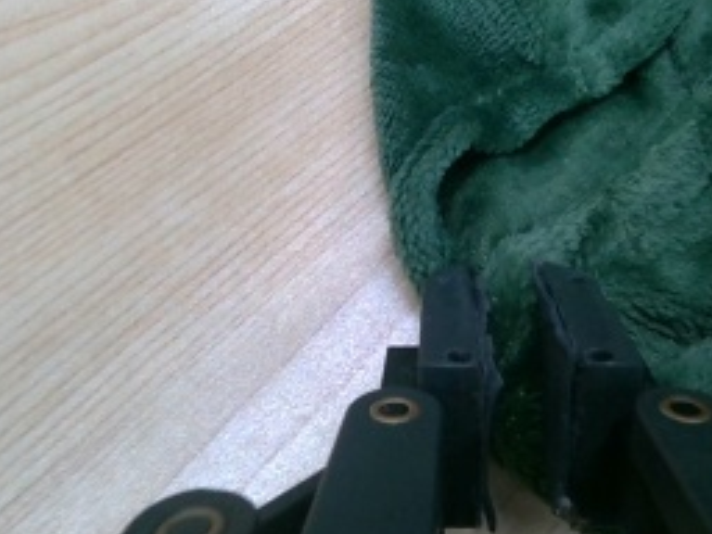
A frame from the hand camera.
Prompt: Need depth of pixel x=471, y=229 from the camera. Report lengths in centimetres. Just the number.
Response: 9.7

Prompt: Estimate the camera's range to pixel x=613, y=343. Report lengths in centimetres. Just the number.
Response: 7.1

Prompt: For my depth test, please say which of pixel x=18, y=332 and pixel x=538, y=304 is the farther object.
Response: pixel x=18, y=332

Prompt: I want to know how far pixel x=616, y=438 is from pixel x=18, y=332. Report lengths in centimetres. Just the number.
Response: 10.5

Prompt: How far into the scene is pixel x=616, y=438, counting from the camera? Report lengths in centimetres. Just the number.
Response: 7.1

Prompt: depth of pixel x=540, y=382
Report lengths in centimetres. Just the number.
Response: 8.6

